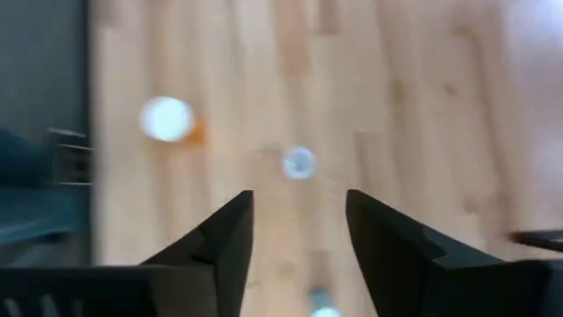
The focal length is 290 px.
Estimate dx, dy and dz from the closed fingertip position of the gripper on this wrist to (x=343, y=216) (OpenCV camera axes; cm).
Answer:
(6.4, 5.1, 22.9)

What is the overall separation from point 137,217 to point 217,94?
176 mm

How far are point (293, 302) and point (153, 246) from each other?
6.88 inches

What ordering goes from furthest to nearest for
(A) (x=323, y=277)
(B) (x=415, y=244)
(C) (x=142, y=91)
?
(C) (x=142, y=91) → (A) (x=323, y=277) → (B) (x=415, y=244)

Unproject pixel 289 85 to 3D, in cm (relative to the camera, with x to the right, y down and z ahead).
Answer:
(1.2, -8.9, 35.8)

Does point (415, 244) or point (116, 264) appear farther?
point (116, 264)

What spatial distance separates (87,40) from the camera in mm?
366

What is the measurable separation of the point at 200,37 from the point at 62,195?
0.24m

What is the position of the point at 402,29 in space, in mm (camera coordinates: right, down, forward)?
(157, -164, 366)

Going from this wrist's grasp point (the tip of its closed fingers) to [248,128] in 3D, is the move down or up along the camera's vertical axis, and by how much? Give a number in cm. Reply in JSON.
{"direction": "up", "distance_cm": 5.4}

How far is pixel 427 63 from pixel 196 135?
0.985 ft

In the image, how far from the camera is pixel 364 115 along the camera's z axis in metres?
0.35

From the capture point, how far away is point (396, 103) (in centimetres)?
35.4

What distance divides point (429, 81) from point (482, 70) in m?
0.07

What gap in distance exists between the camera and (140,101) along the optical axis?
0.36 metres

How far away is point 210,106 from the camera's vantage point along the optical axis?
355 millimetres

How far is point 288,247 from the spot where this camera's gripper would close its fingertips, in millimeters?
241

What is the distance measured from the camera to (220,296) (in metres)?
0.06

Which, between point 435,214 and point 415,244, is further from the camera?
point 435,214

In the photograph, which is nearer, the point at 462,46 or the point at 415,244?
the point at 415,244

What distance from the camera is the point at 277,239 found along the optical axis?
33.6cm

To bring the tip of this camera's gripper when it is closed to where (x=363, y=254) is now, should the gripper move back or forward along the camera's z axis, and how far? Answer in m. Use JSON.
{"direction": "back", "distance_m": 0.018}

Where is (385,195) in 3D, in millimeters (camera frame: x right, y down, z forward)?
(126, 45, 341)

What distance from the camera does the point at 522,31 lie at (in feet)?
1.19

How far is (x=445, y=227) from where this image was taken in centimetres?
33.5

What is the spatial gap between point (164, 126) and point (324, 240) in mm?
216

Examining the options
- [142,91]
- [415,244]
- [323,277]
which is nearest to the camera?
[415,244]
